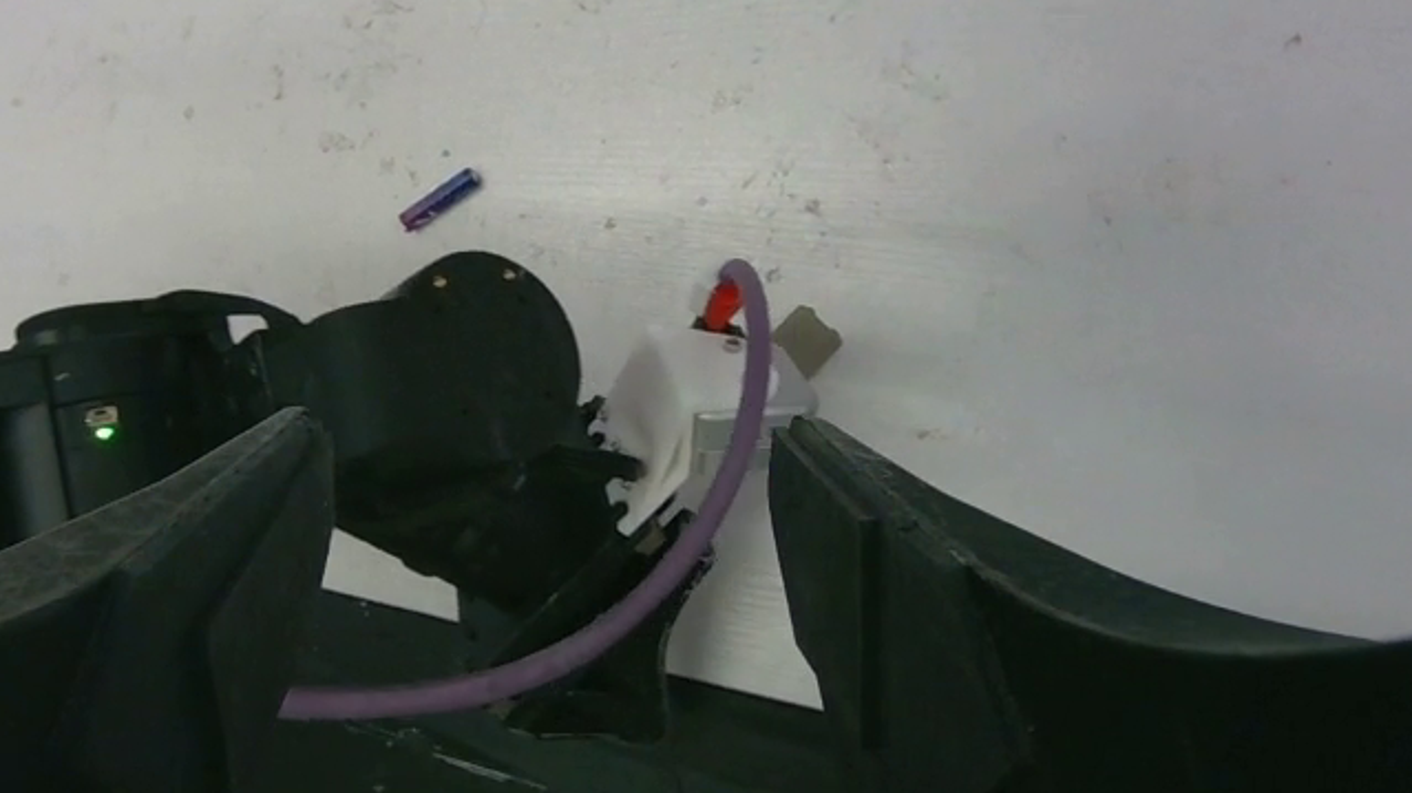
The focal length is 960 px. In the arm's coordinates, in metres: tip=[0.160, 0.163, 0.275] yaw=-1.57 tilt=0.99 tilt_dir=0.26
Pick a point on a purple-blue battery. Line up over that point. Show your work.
Purple-blue battery: pixel (467, 180)
Going straight down, the gripper lands at: (793, 395)
Error right in the image ≈ -0.152 m
Error up in the image ≈ 0.103 m
Image right, in the arm's axes = (cos(yaw), sin(yaw)) = (cos(-1.57), sin(-1.57)) = (0.001, -1.000)
Image up, in the arm's axes = (-sin(yaw), cos(yaw)) = (1.000, 0.001)
Move = error right · image right + error up · image up = -0.152 · (0.001, -1.000) + 0.103 · (1.000, 0.001) = (0.103, 0.152) m
New position = tip + move = (0.160, 0.163) + (0.103, 0.152) = (0.263, 0.315) m
Distance to move = √(0.103² + 0.152²) = 0.184 m
Lined up before the move (within 0.02 m)? 0.184 ≥ 0.02, so no
